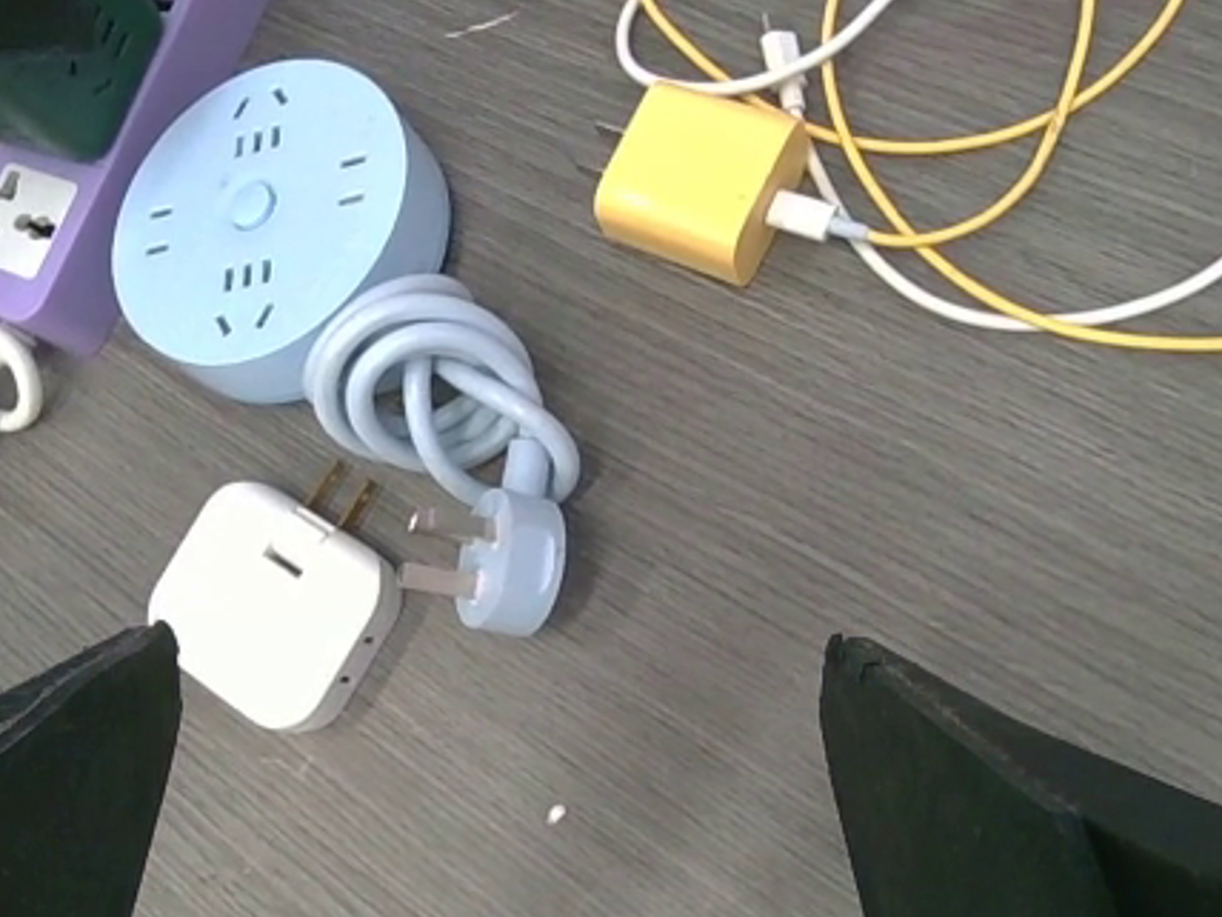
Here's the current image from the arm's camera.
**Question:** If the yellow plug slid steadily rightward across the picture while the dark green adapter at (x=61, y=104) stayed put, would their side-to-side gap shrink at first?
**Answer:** No.

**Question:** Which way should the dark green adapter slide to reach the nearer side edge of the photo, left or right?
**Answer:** Left.

